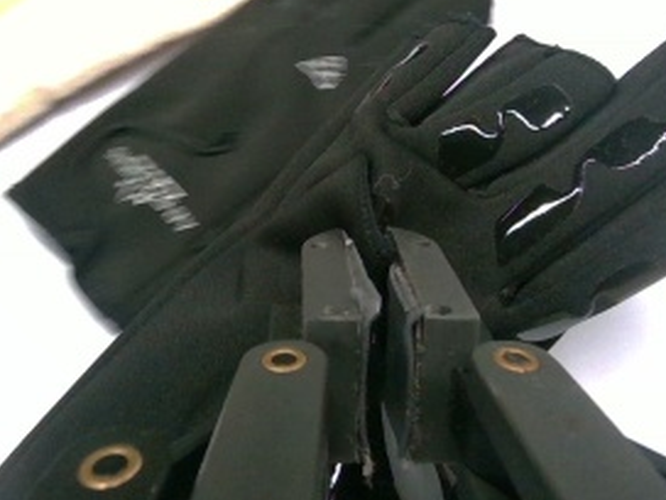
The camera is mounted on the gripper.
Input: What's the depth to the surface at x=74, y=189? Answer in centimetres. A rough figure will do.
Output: 20 centimetres
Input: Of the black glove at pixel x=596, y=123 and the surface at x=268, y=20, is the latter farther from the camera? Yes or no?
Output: yes
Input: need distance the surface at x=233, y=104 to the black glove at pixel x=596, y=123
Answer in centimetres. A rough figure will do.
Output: 13 centimetres
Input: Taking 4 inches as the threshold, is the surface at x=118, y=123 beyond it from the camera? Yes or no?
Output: yes
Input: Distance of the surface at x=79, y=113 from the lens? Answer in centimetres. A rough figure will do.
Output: 24 centimetres
